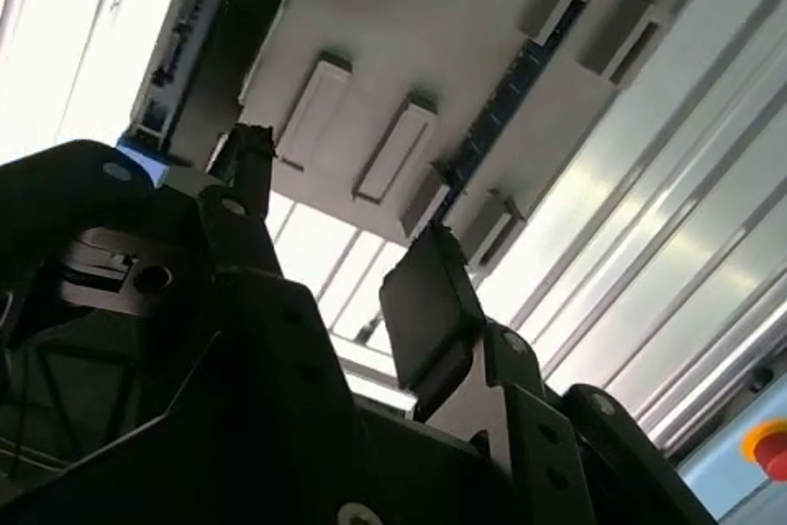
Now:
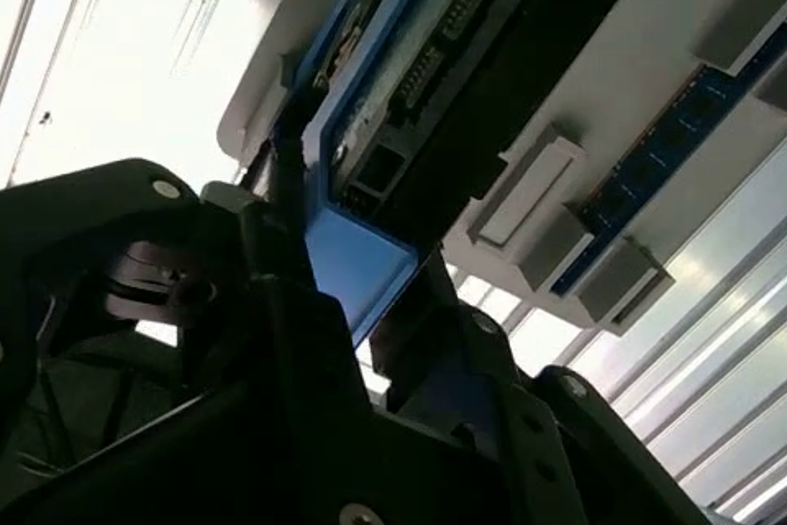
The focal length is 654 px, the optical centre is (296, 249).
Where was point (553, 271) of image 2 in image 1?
[420, 219]
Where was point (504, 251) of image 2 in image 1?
[382, 206]
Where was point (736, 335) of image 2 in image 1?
[607, 275]
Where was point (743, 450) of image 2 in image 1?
[632, 382]
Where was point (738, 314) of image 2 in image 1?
[605, 255]
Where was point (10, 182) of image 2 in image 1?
out of view
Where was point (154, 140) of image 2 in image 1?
[82, 120]
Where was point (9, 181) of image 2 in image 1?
out of view
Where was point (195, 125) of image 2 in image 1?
[114, 111]
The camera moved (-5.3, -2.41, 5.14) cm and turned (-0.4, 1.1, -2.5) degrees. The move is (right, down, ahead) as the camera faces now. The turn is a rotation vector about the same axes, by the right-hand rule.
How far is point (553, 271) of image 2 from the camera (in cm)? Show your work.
Match in image 1: (420, 219)
Lens distortion: small
Corrected for the turn = (420, 219) rotated by (0.4, -1.1, 2.5) degrees = (408, 220)
Parallax in x = 408 - 553 = -145 px
Pixels from centre = 408 - 296 = 112 px
Depth = (focal length * move right - pixels from centre * move ahead) / parallax = (654 * (-5.3) - 112 * 5.14) / (-145) = (-3466.2 - 575.68) / (-145) = -4041.88 / (-145) = 27.9 cm
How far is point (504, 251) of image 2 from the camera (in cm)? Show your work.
Match in image 1: (382, 206)
Lens distortion: small
Corrected for the turn = (382, 206) rotated by (0.4, -1.1, 2.5) degrees = (371, 205)
Parallax in x = 371 - 504 = -133 px
Pixels from centre = 371 - 296 = 75 px
Depth = (focal length * move right - pixels from centre * move ahead) / parallax = (654 * (-5.3) - 75 * 5.14) / (-133) = (-3466.2 - 385.5) / (-133) = -3851.7 / (-133) = 29.0 cm
